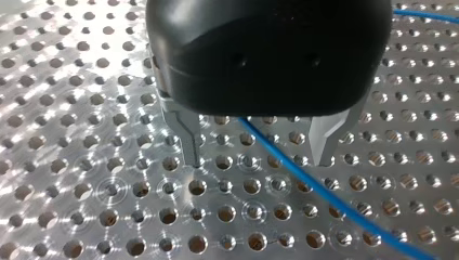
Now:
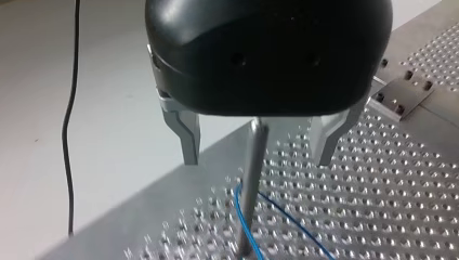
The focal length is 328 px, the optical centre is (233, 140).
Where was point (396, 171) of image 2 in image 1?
out of view
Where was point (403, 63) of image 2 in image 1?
out of view
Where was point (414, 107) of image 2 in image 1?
out of view
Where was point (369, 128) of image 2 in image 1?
out of view
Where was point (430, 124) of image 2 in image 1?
out of view
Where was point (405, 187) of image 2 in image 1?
out of view
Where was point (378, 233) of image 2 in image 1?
out of view
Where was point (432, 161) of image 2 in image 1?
out of view
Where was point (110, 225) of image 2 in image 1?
out of view
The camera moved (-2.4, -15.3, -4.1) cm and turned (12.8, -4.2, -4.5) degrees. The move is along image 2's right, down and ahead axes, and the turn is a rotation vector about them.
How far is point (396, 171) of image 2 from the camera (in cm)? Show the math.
Same point in image 1: out of view, so can't triangulate
Estimated depth ≈ 37.4 cm
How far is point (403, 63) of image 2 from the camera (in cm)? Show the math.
Same point in image 1: out of view, so can't triangulate
Estimated depth ≈ 51.4 cm
